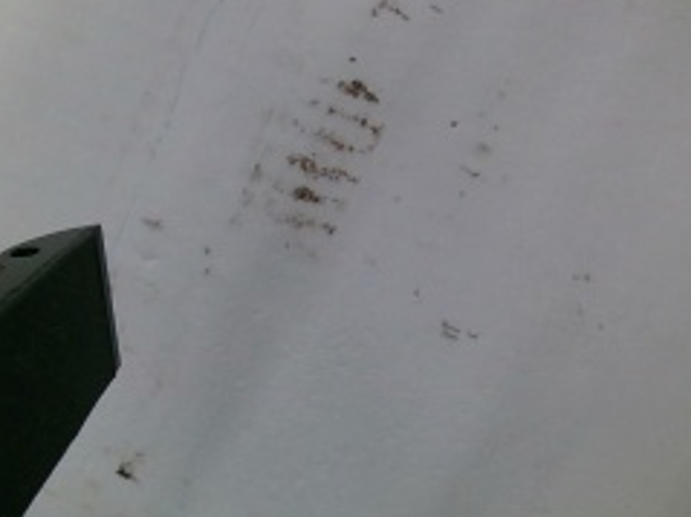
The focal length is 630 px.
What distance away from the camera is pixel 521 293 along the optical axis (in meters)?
0.256

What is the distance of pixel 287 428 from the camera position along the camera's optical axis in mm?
260

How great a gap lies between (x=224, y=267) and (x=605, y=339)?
6.28 inches

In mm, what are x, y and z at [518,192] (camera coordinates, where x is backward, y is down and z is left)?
(-249, -27, -69)

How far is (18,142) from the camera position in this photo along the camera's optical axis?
0.238 meters

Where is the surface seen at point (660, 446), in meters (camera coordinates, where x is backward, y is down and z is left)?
(-0.270, 0.081, -0.136)

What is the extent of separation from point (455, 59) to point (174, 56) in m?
0.107

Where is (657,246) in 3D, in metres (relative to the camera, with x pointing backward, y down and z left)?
(-0.255, -0.005, -0.129)

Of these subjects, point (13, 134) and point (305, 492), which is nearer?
point (13, 134)

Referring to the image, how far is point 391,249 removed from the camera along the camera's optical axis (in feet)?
0.823

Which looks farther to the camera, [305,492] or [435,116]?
[305,492]

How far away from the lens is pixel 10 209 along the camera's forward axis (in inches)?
9.52

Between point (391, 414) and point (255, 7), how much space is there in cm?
17.0

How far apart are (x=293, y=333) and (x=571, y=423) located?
4.85 inches

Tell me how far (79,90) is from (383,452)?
0.187 m

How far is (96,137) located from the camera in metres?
0.239

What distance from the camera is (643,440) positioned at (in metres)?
0.269

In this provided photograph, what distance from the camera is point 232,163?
9.56 inches

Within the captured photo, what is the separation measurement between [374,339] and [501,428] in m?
0.067

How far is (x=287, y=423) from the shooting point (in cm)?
26.0

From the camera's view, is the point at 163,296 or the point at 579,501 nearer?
the point at 163,296
